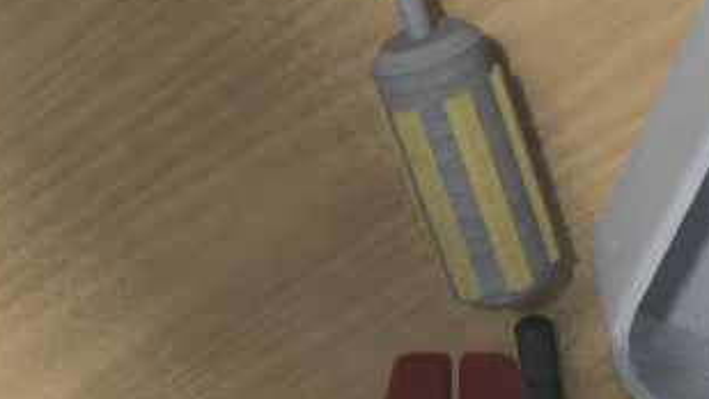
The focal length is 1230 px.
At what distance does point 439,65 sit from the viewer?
0.708 feet

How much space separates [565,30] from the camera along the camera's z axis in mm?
234

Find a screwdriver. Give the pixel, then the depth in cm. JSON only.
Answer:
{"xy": [448, 113], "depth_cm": 21.9}

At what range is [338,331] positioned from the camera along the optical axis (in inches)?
10.43

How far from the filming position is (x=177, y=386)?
0.273 m
